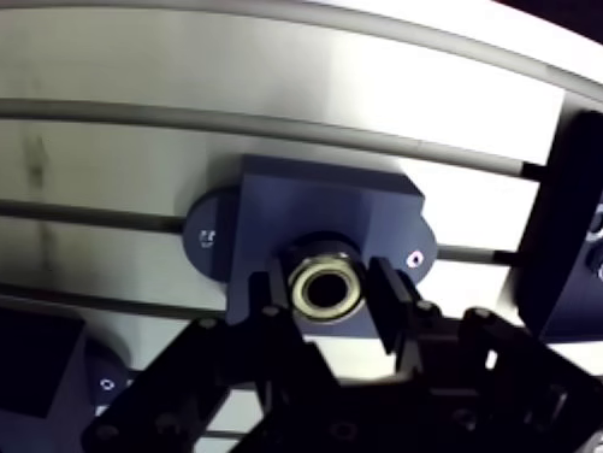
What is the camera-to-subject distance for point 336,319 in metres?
0.186

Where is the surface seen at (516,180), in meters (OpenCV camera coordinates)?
(0.109, -0.023, 0.214)

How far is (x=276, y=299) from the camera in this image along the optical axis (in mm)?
145

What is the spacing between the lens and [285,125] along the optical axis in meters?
0.196

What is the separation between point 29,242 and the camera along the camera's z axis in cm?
19.9

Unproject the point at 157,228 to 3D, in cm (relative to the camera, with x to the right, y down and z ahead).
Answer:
(-6.7, 0.1, 20.7)

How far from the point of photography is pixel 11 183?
18.3 cm

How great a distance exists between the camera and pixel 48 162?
0.598 feet

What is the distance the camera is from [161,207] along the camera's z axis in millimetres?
199

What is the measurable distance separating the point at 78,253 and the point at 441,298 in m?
0.189

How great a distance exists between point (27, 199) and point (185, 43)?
0.341ft

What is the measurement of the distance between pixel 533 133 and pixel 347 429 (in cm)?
18.1

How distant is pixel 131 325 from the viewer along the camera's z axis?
0.749 feet

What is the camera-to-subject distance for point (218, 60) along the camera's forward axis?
17.4 centimetres

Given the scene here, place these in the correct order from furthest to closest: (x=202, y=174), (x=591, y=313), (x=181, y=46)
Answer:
(x=591, y=313) > (x=202, y=174) > (x=181, y=46)

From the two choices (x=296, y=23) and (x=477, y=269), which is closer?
(x=296, y=23)

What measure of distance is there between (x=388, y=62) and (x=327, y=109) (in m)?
0.033

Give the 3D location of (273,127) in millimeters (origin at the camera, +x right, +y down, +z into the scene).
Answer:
(-11, -43, 195)

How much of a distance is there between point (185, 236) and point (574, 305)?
23.4 cm

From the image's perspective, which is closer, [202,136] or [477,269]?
[202,136]

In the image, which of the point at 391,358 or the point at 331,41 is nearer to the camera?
the point at 331,41

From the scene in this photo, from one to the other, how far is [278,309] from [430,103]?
0.115 metres

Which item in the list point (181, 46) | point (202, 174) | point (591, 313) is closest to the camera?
point (181, 46)
